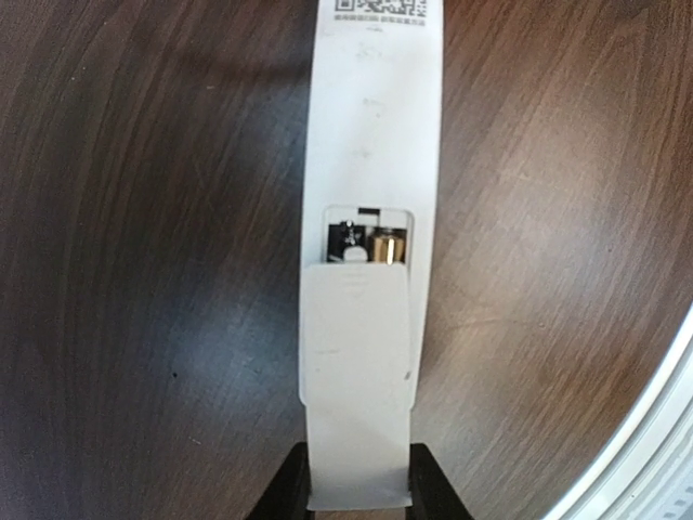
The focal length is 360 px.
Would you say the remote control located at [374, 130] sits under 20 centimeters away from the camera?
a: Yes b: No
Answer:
a
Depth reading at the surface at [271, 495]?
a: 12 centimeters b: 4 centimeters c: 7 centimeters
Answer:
c
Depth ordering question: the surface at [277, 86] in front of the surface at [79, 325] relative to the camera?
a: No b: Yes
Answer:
b
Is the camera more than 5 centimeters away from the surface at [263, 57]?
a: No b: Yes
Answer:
b
